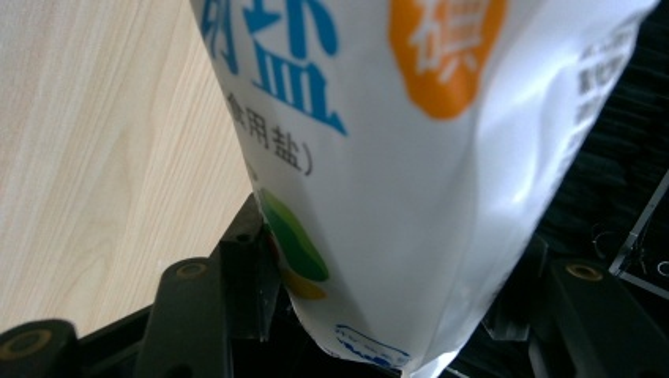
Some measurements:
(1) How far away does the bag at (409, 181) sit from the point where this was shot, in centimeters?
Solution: Roughly 5.2 centimeters.
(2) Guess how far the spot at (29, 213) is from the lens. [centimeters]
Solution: I'd estimate 16.4 centimeters.
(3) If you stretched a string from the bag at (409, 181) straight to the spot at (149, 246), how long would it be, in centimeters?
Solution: 27.0 centimeters or so.
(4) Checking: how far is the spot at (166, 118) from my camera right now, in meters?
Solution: 0.224 meters, roughly.
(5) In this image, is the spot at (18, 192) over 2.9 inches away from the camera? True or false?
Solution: true
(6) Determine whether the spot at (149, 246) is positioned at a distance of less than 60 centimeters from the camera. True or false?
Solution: true
